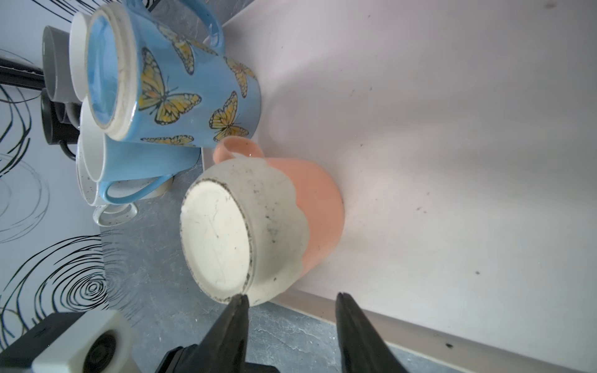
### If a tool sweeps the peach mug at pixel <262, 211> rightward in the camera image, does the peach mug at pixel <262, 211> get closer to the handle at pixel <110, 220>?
no

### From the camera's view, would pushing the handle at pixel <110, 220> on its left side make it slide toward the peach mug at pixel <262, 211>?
yes

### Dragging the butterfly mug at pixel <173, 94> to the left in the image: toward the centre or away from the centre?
away from the centre

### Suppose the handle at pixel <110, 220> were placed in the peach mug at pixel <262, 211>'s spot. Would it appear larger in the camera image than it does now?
yes

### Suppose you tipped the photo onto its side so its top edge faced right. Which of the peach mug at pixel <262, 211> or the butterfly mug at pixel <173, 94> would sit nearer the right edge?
the butterfly mug

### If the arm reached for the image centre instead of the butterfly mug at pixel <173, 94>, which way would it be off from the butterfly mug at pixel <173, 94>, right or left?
right

